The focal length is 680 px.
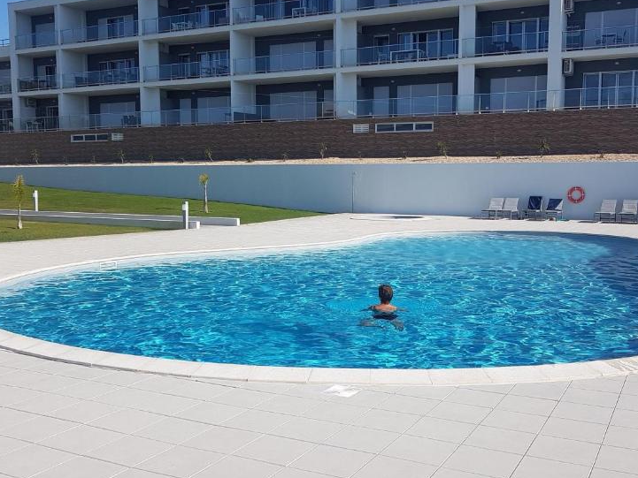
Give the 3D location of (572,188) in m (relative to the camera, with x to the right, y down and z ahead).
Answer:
(9.16, -1.82, 24.37)

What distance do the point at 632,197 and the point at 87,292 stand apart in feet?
62.5

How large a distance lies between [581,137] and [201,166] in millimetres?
16752

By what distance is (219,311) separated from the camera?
10.9 m

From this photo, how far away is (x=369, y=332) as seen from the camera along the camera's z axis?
959cm

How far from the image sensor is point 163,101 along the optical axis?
4068cm

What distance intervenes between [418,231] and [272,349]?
40.7 feet

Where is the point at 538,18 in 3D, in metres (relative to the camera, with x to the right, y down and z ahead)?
(10.21, -10.24, 31.57)

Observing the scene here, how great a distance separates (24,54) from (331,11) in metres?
21.5

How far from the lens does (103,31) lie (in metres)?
41.6

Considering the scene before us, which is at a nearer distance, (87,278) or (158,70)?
(87,278)

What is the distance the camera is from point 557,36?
29895mm

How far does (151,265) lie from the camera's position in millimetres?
14775

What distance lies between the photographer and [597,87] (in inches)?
1180

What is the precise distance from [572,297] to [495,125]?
20.3 meters

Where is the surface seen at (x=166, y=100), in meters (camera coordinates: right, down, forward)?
(-8.97, -8.19, 40.93)

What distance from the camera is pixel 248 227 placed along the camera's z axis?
71.6ft

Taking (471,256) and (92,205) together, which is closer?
(471,256)

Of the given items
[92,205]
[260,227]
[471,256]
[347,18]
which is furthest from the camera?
[347,18]

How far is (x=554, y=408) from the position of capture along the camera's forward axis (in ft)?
17.3

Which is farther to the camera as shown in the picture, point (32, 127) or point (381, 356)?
point (32, 127)

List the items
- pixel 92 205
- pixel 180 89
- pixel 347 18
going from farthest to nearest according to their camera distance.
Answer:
pixel 180 89 > pixel 347 18 > pixel 92 205

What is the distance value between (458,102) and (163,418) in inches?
1124
